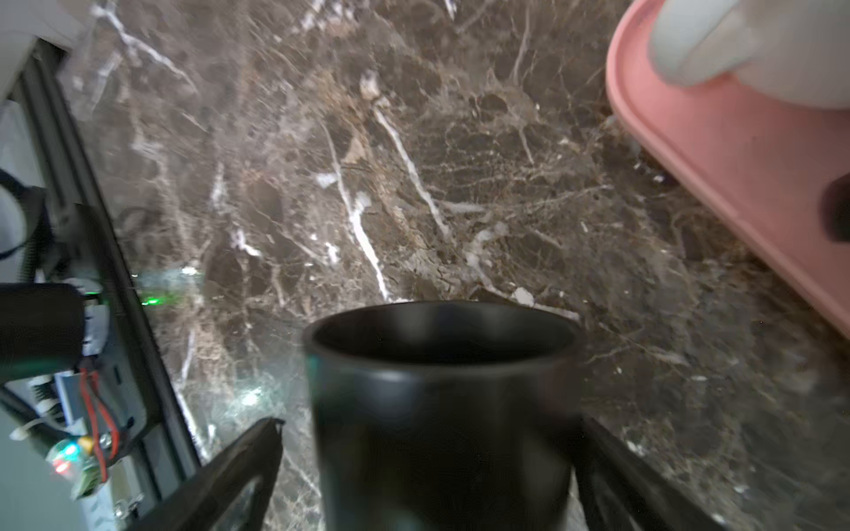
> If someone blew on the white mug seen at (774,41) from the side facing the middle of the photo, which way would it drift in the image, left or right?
Right
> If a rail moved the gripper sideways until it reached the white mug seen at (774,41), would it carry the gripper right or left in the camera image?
Right
